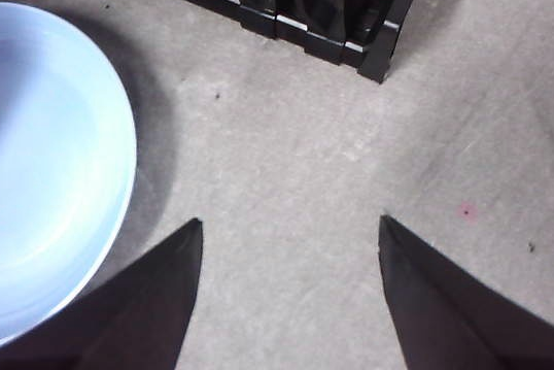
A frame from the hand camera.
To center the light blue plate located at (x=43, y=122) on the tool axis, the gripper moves 152 mm to the left and 33 mm down.
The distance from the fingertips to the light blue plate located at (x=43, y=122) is 228 mm.
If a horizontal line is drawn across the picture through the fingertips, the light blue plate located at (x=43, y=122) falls above it.
